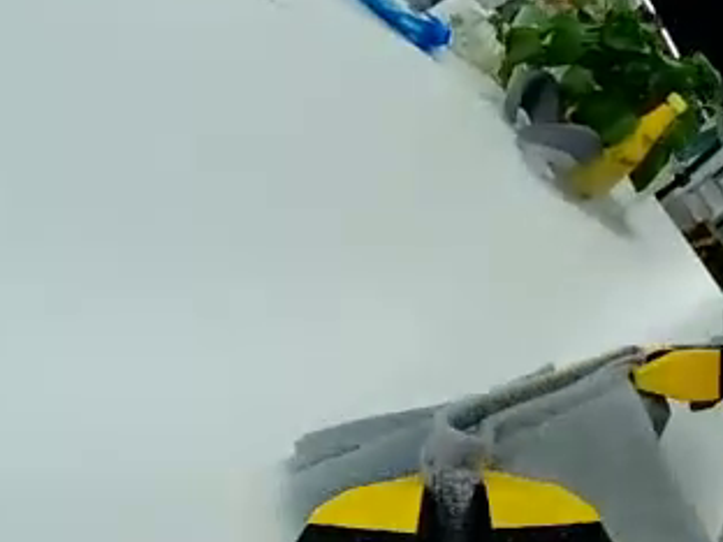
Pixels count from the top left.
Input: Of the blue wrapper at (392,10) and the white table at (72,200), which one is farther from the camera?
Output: the blue wrapper
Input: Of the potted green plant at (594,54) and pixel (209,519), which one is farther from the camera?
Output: the potted green plant at (594,54)
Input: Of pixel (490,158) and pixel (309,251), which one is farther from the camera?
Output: pixel (490,158)
